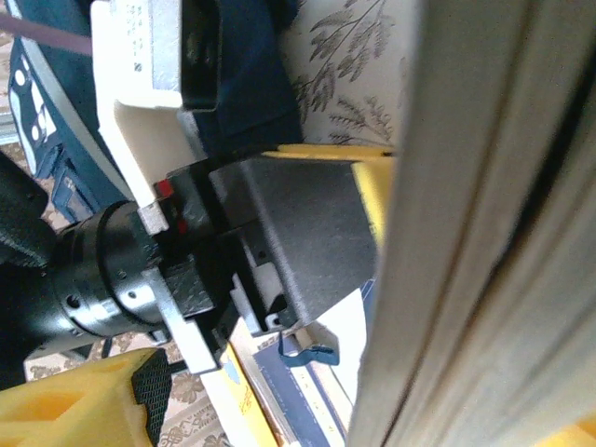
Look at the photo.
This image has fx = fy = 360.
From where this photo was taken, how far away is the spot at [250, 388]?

Approximately 16.1 inches

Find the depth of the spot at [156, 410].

Approximately 3.4 inches

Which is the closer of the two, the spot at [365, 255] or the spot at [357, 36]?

The spot at [365, 255]

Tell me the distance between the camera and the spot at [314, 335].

Approximately 10.9 inches

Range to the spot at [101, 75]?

Approximately 4.7 inches

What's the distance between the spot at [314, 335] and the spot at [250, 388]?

Approximately 7.0 inches

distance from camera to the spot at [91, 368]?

Approximately 3.0 inches

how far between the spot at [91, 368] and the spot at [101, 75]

Approximately 3.7 inches

